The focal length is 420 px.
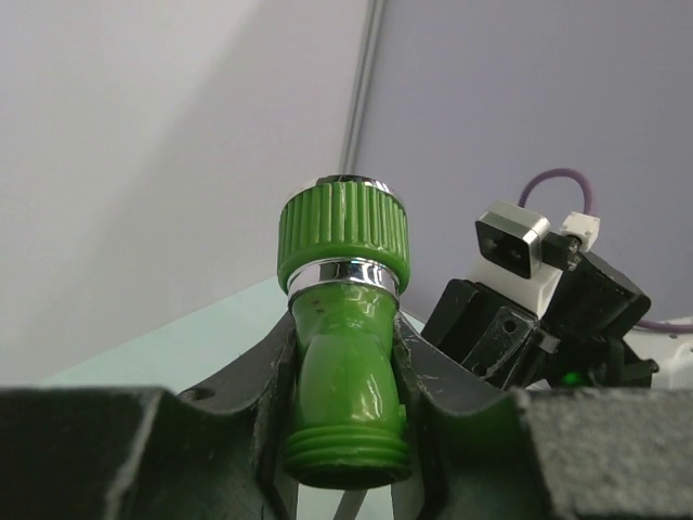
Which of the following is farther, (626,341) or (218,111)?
(218,111)

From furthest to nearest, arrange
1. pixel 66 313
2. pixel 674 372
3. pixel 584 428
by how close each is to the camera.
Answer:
pixel 66 313 > pixel 674 372 > pixel 584 428

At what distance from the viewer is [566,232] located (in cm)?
26.0

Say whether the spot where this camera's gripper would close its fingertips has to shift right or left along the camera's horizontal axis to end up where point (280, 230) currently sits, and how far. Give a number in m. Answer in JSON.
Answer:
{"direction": "left", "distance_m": 0.018}

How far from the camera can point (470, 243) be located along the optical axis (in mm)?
896

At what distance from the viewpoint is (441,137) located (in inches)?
33.89

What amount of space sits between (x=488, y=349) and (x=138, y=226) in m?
0.578

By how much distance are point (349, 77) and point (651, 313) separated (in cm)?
72.9

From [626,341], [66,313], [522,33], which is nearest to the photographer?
[626,341]

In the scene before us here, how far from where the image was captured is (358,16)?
2.697 ft

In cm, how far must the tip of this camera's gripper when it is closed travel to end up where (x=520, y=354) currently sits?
15.8

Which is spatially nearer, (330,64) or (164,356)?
(164,356)

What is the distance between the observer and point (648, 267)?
2.341 ft

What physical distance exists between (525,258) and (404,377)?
204 millimetres

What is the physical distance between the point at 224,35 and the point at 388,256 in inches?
25.09

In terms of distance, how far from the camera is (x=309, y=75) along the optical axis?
79.0 cm

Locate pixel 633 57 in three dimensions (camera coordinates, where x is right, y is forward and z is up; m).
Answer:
(0.433, 0.639, 0.313)

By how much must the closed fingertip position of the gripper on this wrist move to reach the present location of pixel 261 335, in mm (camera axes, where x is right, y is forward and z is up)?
(-169, 664, -121)

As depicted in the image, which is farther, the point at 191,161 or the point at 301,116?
the point at 301,116

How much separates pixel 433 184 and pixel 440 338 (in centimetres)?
67.2

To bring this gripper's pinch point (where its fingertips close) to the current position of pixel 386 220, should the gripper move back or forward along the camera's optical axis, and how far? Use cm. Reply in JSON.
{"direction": "back", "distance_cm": 3.3}

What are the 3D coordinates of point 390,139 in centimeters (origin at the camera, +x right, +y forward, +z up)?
(8.8, 93.3, 27.4)

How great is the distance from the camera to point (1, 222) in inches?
19.74

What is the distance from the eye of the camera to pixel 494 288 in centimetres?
29.4

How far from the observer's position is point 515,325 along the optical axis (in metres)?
0.258

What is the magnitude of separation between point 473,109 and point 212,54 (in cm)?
47.7

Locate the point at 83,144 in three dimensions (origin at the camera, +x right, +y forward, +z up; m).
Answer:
(-0.340, 0.534, 0.151)
